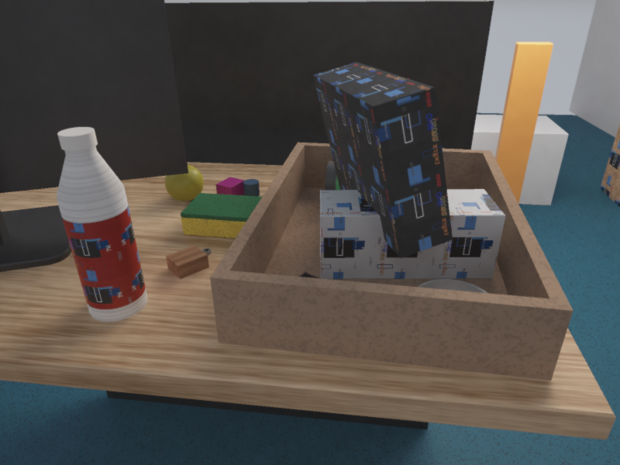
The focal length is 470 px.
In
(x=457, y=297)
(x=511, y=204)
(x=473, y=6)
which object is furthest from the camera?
(x=473, y=6)

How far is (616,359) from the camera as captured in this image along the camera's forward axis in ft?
5.55

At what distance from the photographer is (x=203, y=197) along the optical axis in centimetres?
67.8

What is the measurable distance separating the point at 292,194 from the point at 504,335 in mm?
375

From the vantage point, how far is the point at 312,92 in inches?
39.59

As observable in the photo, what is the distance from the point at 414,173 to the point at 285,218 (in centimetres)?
24.8

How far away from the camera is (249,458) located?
1.35 m

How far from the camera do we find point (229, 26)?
0.96m

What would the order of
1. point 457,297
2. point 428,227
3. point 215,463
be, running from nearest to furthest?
point 457,297 → point 428,227 → point 215,463

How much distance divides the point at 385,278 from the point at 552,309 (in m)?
0.20

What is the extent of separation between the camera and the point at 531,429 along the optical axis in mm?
391

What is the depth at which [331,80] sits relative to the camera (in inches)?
21.18

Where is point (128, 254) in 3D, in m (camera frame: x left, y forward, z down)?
(0.180, 0.467, 0.022)

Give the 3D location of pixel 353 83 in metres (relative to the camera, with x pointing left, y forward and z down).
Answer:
(-0.045, 0.498, -0.158)

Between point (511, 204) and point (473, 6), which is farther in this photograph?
point (473, 6)

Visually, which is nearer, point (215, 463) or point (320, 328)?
point (320, 328)

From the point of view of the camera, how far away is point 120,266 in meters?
0.46

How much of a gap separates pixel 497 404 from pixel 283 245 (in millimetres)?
320

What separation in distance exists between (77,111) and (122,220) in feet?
0.73

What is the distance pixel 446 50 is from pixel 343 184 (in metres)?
0.48

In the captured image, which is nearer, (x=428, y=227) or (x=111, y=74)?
(x=428, y=227)

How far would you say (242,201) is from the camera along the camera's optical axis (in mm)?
665

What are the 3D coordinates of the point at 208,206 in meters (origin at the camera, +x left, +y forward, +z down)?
(0.140, 0.650, -0.036)
